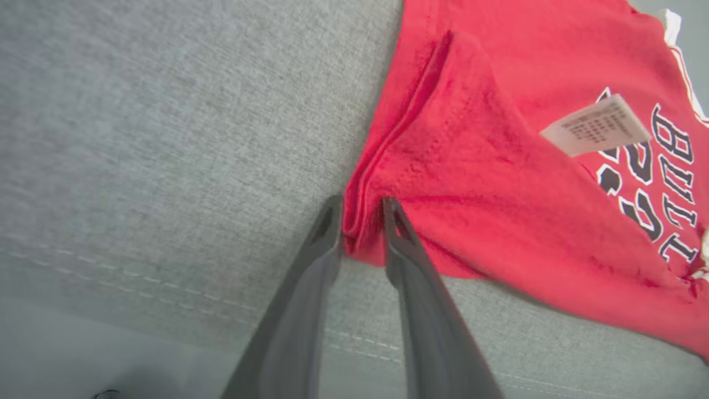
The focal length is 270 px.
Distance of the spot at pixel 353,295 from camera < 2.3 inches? No
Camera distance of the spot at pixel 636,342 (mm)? About 179 millimeters
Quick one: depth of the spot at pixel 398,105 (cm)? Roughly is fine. About 11 centimeters
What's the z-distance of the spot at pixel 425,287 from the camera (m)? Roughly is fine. About 0.07 meters
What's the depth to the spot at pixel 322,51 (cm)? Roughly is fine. About 10 centimeters
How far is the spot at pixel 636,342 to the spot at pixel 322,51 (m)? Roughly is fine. About 0.28 meters
